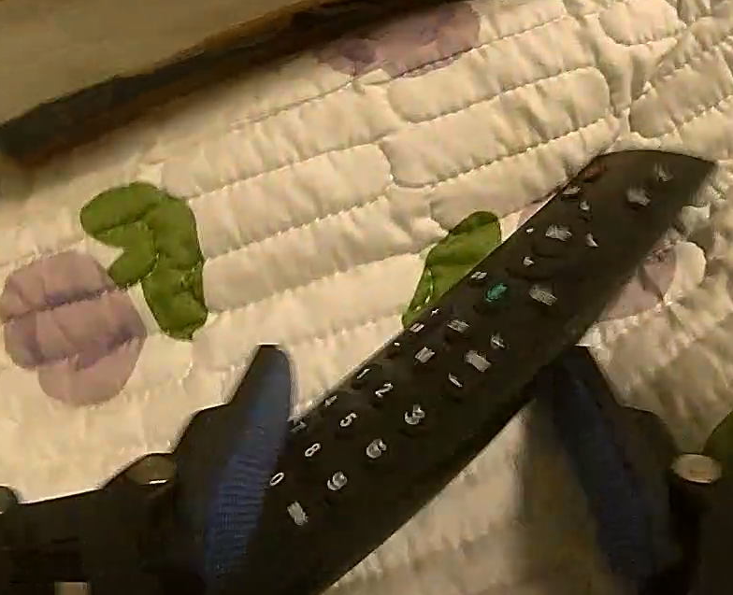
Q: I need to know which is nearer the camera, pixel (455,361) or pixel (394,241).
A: Pixel (455,361) is the nearer one.
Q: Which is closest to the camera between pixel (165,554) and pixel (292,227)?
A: Pixel (165,554) is closer to the camera.
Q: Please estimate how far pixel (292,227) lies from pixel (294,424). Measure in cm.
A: Roughly 5.0 cm in a straight line.
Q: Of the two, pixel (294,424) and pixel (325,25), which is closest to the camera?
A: pixel (294,424)
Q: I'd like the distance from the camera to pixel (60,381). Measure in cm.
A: Its depth is about 14.0 cm.
